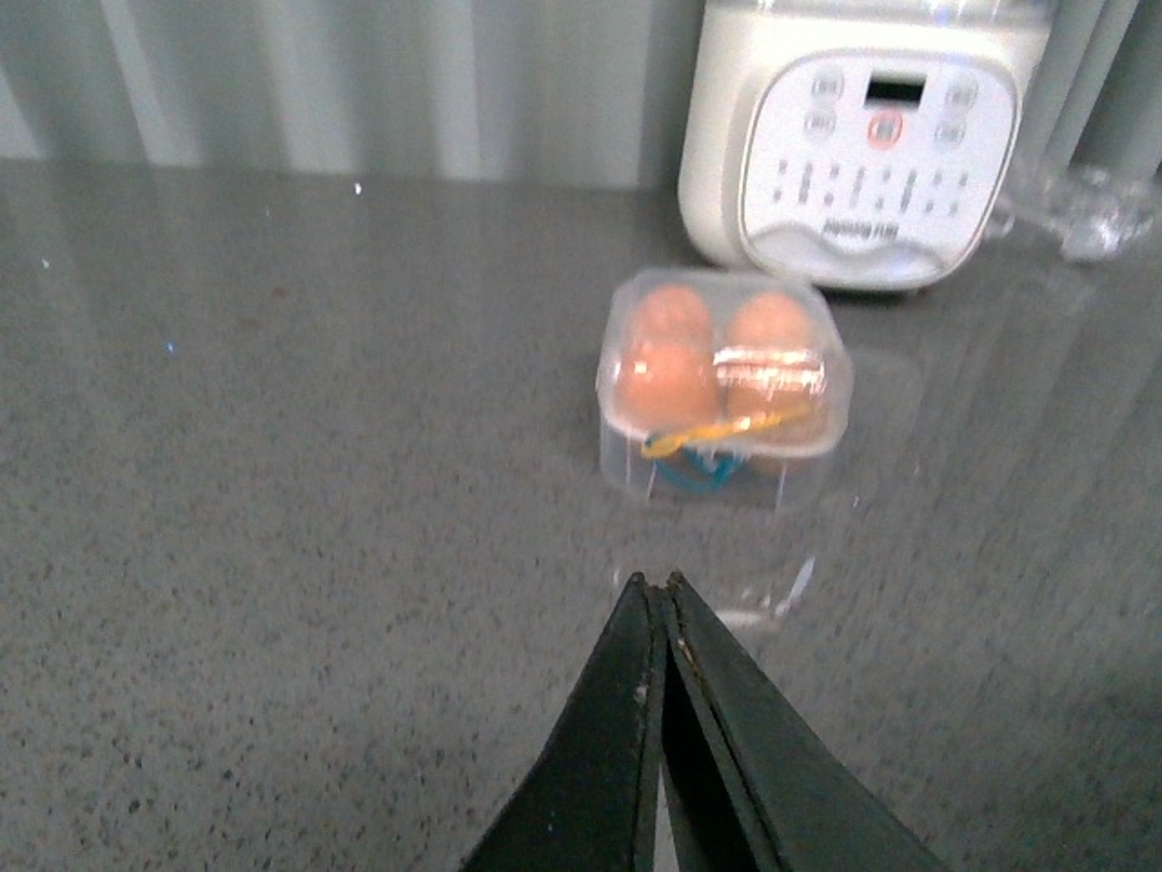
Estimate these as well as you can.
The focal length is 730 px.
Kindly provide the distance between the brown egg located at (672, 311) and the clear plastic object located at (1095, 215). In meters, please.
Straight line: 0.475 m.
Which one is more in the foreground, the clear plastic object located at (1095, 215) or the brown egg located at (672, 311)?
The brown egg is closer to the camera.
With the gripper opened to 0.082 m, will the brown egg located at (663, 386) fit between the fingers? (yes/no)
Yes.
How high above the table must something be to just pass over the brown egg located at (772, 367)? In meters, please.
It reaches 0.059 m.
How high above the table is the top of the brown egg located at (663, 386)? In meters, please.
Its top is 0.058 m up.
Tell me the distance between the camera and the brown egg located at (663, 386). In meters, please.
Close to 0.274 m.
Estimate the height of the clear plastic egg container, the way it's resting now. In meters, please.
I'd say 0.061 m.
